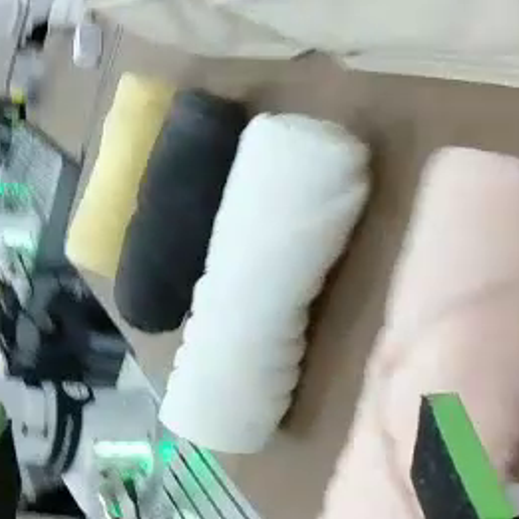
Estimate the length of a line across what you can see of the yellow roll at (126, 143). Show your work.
Real span: about 21.5 cm
Opposite edges: (86, 268), (148, 77)
Span in pixels = sqrt((148 - 86)^2 + (268 - 77)^2) = 201 px
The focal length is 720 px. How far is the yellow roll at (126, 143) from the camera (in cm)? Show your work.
Distance = focal length * real span / span in pixels = 720 * 21.5 / 201 = 77.0 cm
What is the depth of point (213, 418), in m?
0.434
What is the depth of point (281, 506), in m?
0.457
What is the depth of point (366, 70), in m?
0.482
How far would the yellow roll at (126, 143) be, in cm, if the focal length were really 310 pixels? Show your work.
Distance = focal length * real span / span in pixels = 310 * 21.5 / 201 = 33.2 cm
